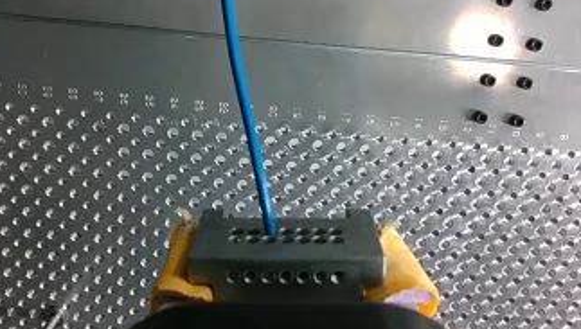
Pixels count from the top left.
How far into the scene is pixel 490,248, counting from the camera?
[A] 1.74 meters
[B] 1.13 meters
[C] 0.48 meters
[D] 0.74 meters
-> [C]
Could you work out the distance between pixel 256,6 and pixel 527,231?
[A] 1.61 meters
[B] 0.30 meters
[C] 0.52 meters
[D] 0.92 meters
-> [B]
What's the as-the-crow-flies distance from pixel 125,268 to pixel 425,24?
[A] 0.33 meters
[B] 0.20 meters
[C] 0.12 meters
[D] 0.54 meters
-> [A]
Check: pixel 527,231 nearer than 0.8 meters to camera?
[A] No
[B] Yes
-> [B]
